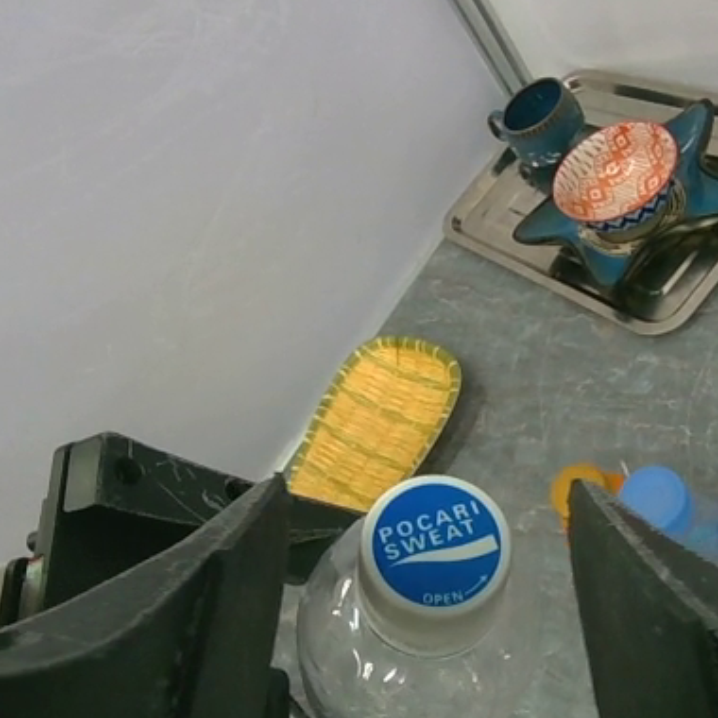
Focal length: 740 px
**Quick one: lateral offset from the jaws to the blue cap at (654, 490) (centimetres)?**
right: 10.3

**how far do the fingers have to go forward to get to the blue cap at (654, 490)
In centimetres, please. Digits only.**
10.6

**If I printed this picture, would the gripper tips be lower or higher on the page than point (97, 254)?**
Lower.

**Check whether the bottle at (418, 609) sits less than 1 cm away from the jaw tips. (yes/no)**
No.

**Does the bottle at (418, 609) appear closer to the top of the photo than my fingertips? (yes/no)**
No.

